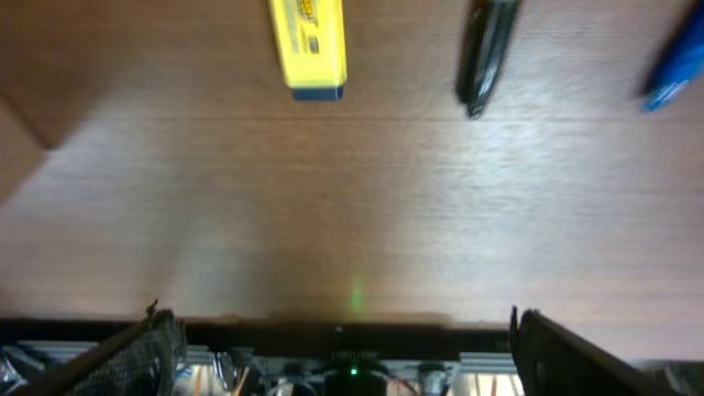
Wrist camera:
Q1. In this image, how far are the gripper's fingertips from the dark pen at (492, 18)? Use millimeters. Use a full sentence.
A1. Measured at the fingertips, my distance to the dark pen at (492, 18) is 115 millimeters.

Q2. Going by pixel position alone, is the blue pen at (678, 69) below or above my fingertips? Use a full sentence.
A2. The blue pen at (678, 69) appears above the fingertips in the image.

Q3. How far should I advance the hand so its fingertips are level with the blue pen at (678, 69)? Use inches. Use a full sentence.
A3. Ignoring sideways offset, the blue pen at (678, 69) is ahead of the fingertips along the approach axis by 3 inches.

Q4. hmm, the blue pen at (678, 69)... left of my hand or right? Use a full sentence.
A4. In the photo, the blue pen at (678, 69) is found to the right of the gripper.

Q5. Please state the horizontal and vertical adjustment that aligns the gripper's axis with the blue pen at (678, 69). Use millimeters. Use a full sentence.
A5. To line the gripper up with the blue pen at (678, 69) in its own frame, it should move 128 millimeters right and 59 millimeters up.

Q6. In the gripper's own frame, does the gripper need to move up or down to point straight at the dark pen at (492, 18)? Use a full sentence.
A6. In the gripper frame, the vertical direction toward the dark pen at (492, 18) is up.

